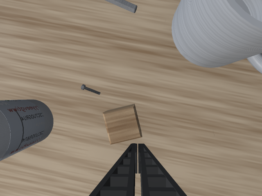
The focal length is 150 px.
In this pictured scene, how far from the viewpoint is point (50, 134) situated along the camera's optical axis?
0.156 m

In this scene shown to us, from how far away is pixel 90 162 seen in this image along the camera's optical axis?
0.509ft

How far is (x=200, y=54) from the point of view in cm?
12.6

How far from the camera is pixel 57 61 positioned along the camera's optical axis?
0.155 m

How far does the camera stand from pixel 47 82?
155mm

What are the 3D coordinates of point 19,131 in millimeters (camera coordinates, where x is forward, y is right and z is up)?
(110, -79, -24)

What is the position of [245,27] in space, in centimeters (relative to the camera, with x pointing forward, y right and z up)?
(7.5, 5.6, 3.4)

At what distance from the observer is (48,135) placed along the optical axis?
0.155 m

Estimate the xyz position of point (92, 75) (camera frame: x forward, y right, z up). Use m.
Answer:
(0.154, -0.038, 0.023)

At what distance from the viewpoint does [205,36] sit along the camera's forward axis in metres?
0.102

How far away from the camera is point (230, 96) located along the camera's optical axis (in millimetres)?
151

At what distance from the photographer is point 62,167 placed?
15.6 cm
